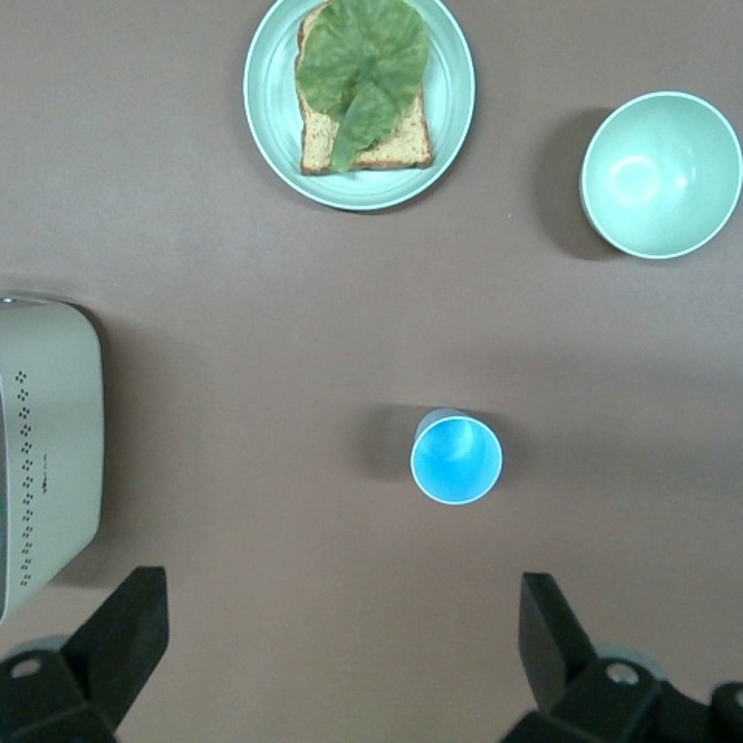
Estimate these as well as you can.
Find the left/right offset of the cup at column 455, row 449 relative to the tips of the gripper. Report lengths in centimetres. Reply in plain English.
With respect to the gripper tips, the lateral displacement of the cup at column 455, row 449 is 8.1 cm to the right.
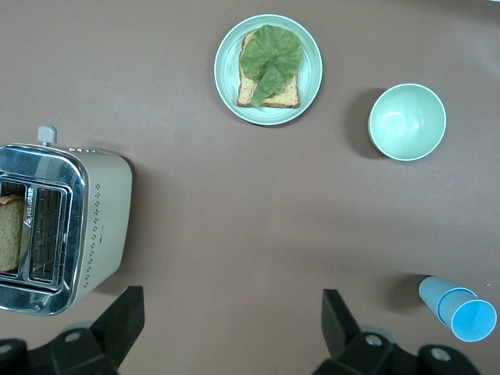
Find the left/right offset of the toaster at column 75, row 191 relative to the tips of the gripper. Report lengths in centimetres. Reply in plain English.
With respect to the gripper tips, the lateral displacement of the toaster at column 75, row 191 is 24.1 cm to the left.
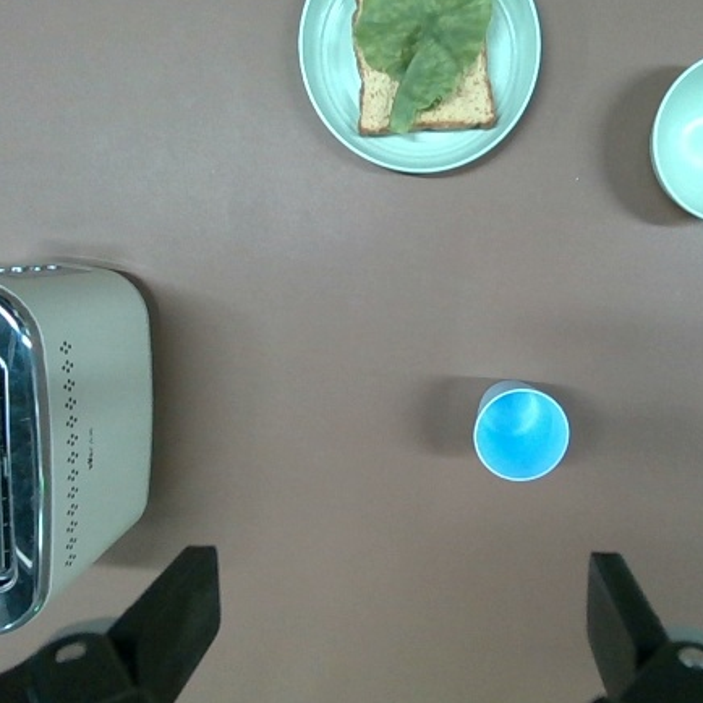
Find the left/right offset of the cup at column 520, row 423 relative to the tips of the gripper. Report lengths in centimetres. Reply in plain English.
With respect to the gripper tips, the lateral displacement of the cup at column 520, row 423 is 8.1 cm to the right.
